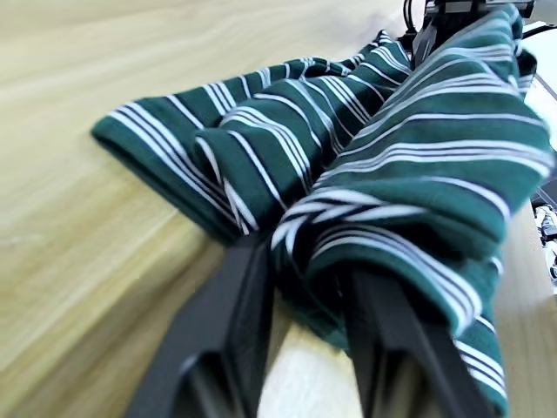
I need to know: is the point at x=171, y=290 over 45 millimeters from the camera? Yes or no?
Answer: Yes.
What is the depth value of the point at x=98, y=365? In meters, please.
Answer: 0.077 meters.
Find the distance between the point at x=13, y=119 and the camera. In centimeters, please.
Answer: 9.3 centimeters.
